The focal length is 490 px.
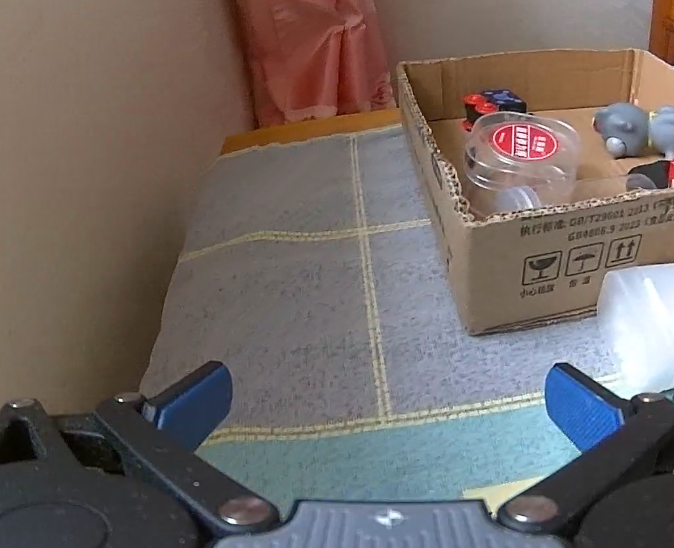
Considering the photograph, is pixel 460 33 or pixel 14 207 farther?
pixel 460 33

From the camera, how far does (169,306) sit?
1.009ft

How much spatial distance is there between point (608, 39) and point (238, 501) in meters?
1.302

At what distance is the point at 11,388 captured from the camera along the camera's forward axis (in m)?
0.221

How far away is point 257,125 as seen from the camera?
34.20 inches

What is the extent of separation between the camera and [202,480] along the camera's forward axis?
71 mm

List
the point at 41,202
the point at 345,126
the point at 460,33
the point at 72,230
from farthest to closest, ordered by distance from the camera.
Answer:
the point at 460,33, the point at 345,126, the point at 72,230, the point at 41,202

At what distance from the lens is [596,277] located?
0.231 m

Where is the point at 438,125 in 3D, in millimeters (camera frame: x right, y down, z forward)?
(89, -132, 414)

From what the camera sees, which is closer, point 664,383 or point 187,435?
point 187,435

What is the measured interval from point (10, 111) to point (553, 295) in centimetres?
32.8

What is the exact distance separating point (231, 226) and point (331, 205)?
78 millimetres

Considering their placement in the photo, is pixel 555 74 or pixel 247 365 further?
pixel 555 74

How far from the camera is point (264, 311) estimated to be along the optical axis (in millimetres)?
293

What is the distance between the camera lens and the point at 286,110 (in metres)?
0.803

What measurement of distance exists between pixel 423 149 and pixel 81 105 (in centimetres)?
25.1

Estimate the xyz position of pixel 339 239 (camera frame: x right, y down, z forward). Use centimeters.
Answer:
(0.1, -2.4, 33.5)

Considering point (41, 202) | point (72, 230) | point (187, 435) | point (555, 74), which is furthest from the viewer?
point (555, 74)

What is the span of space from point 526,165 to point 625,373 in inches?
5.28

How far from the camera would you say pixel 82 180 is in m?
0.315

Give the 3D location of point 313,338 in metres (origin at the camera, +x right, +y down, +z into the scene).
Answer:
(-0.014, 0.036, 0.274)

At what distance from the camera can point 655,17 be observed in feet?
2.736

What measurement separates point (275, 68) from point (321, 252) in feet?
1.879
